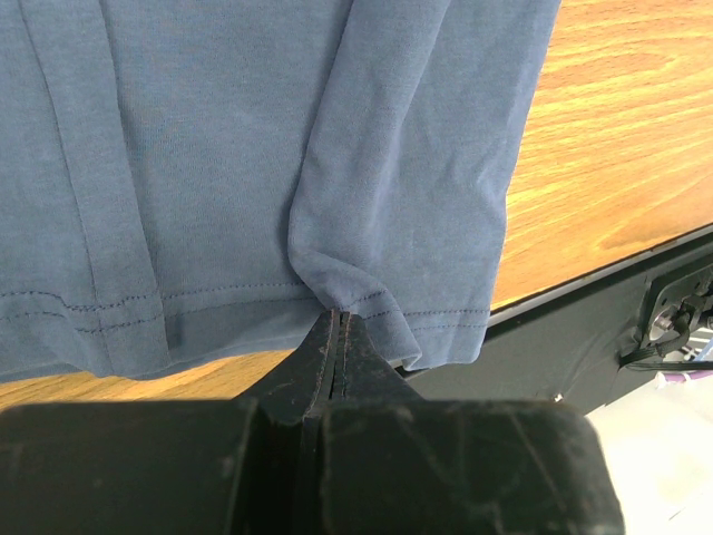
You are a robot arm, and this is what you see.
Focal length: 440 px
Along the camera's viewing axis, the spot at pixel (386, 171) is 15.2 centimeters out.
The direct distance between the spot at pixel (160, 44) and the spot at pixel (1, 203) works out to 5.9 centimeters.
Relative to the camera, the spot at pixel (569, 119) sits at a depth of 19.3 centimeters.
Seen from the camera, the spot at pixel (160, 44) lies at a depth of 11.2 centimeters.
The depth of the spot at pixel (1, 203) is 11.3 centimeters.
